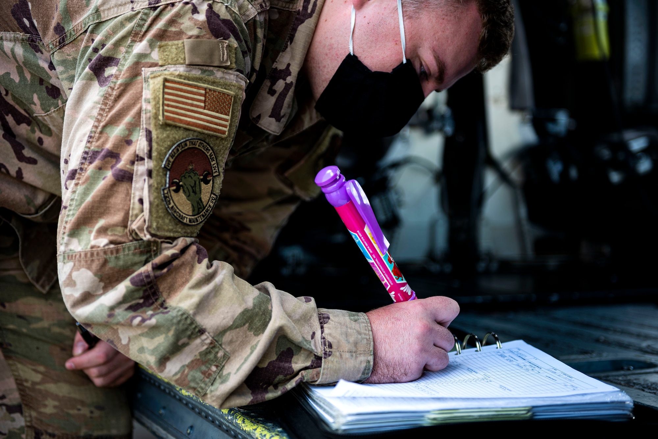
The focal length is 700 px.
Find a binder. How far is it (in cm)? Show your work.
Position in the image: (470, 392)
Endpoints: (302, 405), (625, 394)
Apparent span = sqrt((625 - 302)^2 + (405 - 394)^2) = 323 px
True span: about 26.2 cm
Depth = focal length * true span / apparent span = 700 * 26.2 / 323 = 56.8 cm
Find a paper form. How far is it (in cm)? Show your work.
Position in the image: (487, 377)
Endpoints: (316, 388), (613, 388)
Apparent span = 613 - 316 = 297 px
True span: about 25.8 cm
Depth = focal length * true span / apparent span = 700 * 25.8 / 297 = 60.8 cm
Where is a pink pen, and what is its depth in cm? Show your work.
Position in the image: (364, 229)
Endpoints: (327, 166), (406, 300)
Apparent span = sqrt((406 - 327)^2 + (300 - 166)^2) = 156 px
True span: about 15.0 cm
Depth = focal length * true span / apparent span = 700 * 15.0 / 156 = 67.3 cm
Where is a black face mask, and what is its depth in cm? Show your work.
Position in the image: (370, 99)
Endpoints: (315, 104), (423, 95)
Apparent span = sqrt((423 - 315)^2 + (104 - 95)^2) = 108 px
True span: about 11.7 cm
Depth = focal length * true span / apparent span = 700 * 11.7 / 108 = 75.8 cm
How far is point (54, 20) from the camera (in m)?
0.667
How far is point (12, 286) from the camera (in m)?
0.850
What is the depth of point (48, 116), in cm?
71.5
